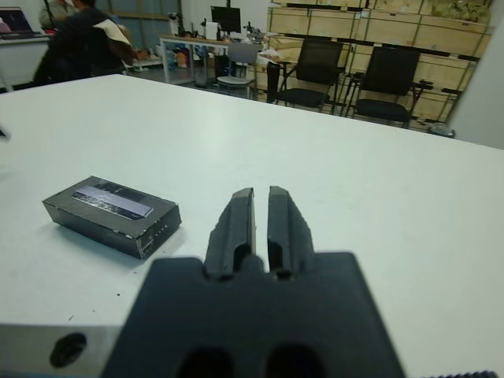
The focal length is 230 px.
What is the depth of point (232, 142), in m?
0.425
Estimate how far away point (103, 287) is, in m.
0.178
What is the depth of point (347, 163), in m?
0.389
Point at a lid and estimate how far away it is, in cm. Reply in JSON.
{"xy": [110, 198], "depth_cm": 23.0}
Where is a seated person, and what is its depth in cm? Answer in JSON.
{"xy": [79, 44], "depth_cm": 175.7}
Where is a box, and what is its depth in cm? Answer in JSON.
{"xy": [118, 229], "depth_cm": 19.8}
